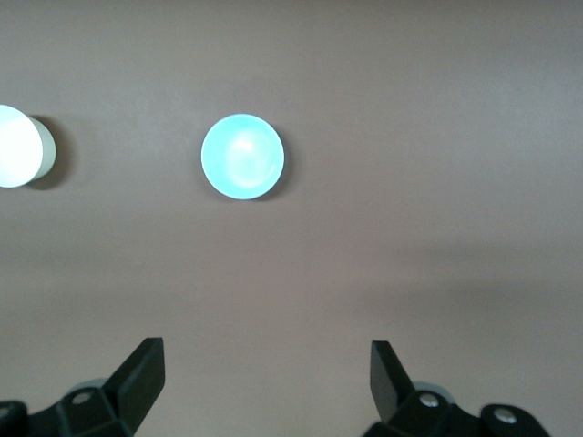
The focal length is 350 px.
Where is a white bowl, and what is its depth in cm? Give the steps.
Pixel: (18, 145)
Edges: (28, 116), (28, 183)
Size in pixels = 183 − 116 = 67 px
Real size ≈ 9.7 cm
Distance from the camera = focal length × real size / size in pixels = 350 × 9.7 / 67 = 50.7 cm
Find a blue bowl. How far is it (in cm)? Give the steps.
Pixel: (242, 157)
Edges: (242, 114), (242, 199)
Size in pixels = 199 − 114 = 85 px
Real size ≈ 12.3 cm
Distance from the camera = focal length × real size / size in pixels = 350 × 12.3 / 85 = 50.6 cm
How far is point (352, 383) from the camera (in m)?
0.585
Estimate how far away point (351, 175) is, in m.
0.538
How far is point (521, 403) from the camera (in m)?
0.575
